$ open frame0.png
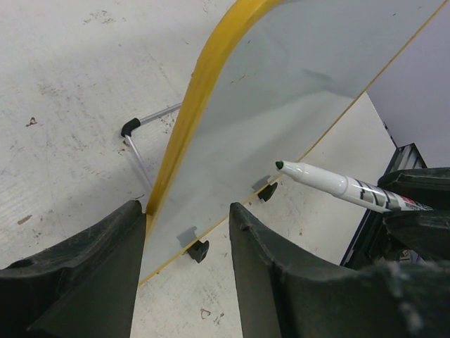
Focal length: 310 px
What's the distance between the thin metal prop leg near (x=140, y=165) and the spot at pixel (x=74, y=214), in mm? approx. 89 mm
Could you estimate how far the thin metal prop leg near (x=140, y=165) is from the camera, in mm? approx. 335 mm
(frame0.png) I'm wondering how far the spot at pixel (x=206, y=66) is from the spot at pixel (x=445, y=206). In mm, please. approx. 126 mm
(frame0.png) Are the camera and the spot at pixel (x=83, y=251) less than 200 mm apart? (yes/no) yes
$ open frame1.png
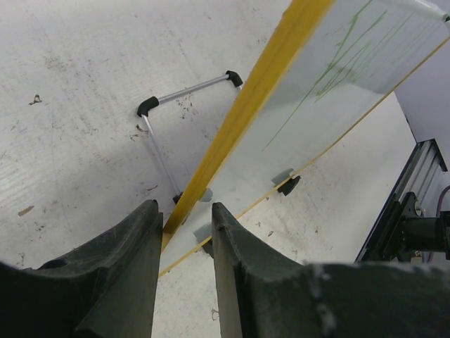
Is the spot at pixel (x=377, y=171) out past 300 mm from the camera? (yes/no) yes
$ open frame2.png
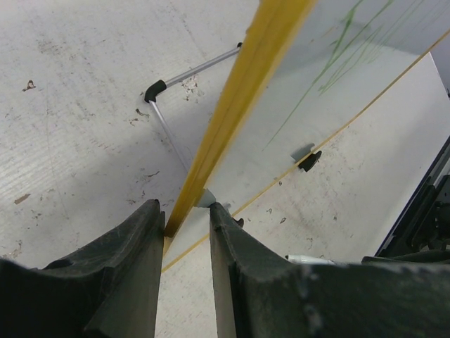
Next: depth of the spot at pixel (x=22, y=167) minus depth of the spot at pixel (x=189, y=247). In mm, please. approx. -76 mm
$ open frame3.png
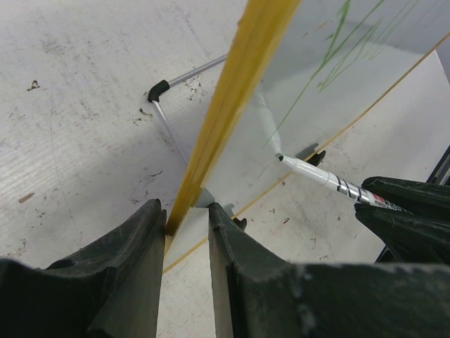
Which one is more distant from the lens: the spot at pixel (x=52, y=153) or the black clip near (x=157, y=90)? the black clip near (x=157, y=90)
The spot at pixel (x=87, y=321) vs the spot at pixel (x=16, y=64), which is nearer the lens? the spot at pixel (x=87, y=321)
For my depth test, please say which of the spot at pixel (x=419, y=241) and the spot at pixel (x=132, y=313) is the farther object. the spot at pixel (x=419, y=241)
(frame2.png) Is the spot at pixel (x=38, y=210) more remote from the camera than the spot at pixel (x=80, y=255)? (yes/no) yes
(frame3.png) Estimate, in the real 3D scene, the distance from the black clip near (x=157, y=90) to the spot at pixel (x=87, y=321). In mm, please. approx. 266 mm
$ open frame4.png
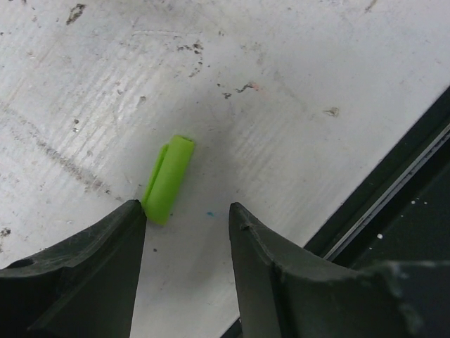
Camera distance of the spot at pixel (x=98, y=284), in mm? approx. 79 mm
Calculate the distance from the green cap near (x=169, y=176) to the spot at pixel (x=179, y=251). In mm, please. approx. 42 mm
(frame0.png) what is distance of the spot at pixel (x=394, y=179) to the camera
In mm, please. approx. 142 mm
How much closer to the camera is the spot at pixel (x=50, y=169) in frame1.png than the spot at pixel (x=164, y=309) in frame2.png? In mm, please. 43 mm
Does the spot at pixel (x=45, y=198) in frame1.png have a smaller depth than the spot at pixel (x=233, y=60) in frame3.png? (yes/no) no
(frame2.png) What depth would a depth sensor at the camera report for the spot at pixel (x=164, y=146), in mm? approx. 297 mm
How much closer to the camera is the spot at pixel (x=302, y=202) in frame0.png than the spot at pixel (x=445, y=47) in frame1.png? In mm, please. 183 mm
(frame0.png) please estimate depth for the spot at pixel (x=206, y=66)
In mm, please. approx. 87 mm
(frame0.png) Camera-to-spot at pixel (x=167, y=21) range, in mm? approx. 411 mm
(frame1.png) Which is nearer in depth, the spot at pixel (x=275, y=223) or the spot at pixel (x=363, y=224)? the spot at pixel (x=275, y=223)
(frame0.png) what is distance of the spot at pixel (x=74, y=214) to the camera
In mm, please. approx. 279 mm
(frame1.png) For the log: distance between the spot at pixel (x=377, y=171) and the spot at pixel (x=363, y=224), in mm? approx. 121 mm
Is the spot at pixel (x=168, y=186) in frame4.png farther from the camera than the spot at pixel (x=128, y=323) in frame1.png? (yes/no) yes
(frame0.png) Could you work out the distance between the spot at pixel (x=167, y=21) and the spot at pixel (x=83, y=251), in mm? approx. 402 mm
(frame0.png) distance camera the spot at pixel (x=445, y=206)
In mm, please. approx. 144 mm
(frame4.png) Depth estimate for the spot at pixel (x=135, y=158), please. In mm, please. approx. 143 mm
